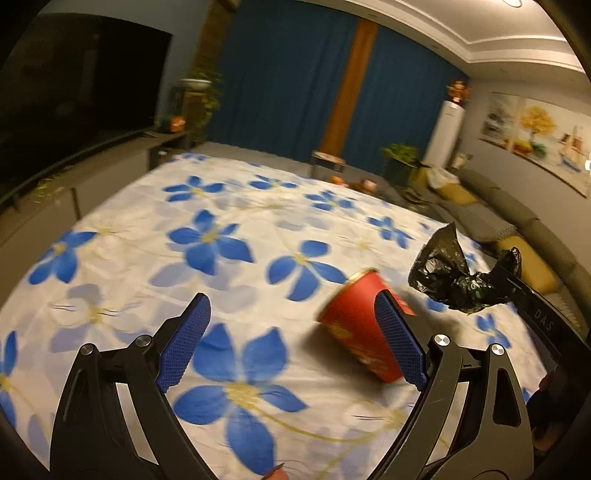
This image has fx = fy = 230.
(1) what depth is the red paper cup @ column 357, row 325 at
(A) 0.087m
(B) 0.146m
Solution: (B) 0.146m
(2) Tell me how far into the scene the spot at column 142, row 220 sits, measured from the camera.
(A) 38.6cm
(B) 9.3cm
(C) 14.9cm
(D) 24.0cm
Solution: (D) 24.0cm
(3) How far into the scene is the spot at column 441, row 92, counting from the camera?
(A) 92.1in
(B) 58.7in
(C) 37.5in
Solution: (A) 92.1in
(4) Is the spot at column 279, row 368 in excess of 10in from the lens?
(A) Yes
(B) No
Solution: (B) No
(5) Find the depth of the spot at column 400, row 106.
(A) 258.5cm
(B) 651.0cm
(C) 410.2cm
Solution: (A) 258.5cm
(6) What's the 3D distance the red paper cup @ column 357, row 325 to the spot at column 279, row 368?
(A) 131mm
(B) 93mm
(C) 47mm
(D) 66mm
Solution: (D) 66mm
